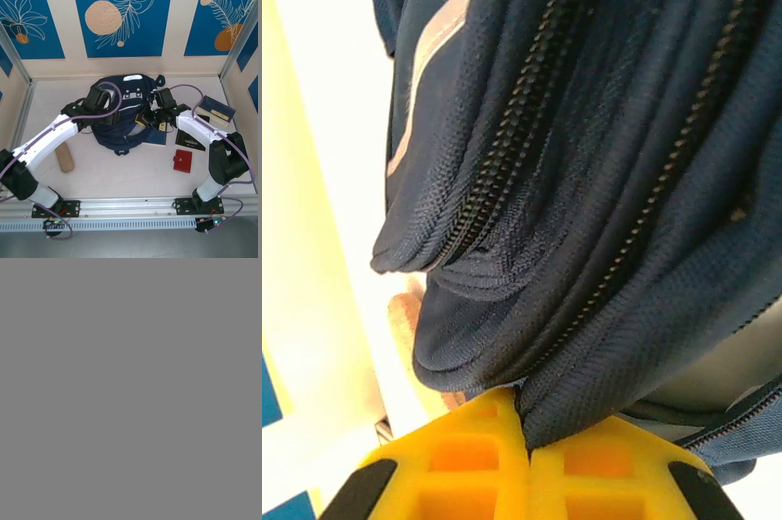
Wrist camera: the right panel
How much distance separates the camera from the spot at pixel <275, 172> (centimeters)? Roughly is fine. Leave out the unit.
62

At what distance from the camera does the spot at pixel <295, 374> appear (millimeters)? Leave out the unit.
645

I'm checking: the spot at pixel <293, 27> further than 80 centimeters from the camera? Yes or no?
no

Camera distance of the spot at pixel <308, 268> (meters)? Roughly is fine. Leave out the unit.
0.65

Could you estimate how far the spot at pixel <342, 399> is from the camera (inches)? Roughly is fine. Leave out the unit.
27

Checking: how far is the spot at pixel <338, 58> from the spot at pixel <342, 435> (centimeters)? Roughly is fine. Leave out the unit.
56

